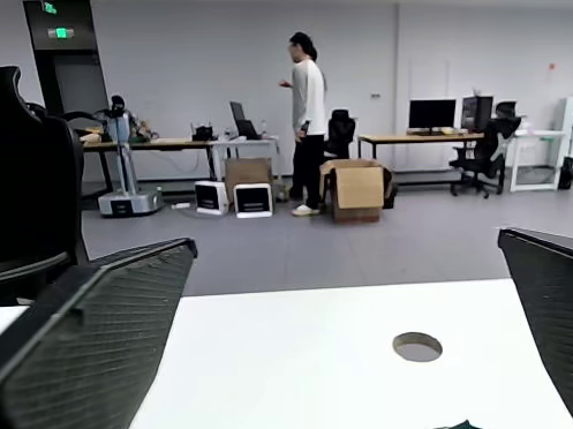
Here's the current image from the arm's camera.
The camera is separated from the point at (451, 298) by 43 centimetres.
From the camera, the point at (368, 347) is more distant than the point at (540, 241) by 28 centimetres.
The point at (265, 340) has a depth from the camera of 38 centimetres.
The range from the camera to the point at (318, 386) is 31 centimetres.
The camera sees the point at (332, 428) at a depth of 27 centimetres.
